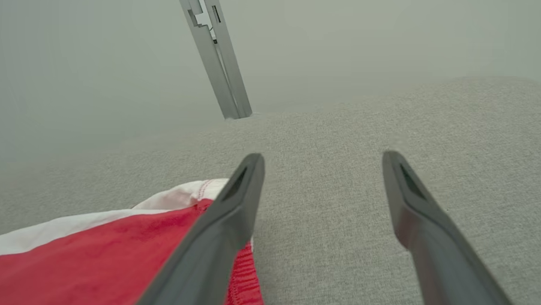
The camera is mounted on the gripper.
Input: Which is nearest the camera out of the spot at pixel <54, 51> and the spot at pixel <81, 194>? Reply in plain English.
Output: I'd say the spot at pixel <81, 194>.
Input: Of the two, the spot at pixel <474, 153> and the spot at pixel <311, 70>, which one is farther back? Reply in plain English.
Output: The spot at pixel <311, 70> lies farther out.
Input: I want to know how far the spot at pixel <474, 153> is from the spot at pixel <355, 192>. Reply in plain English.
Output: My estimate is 126mm.
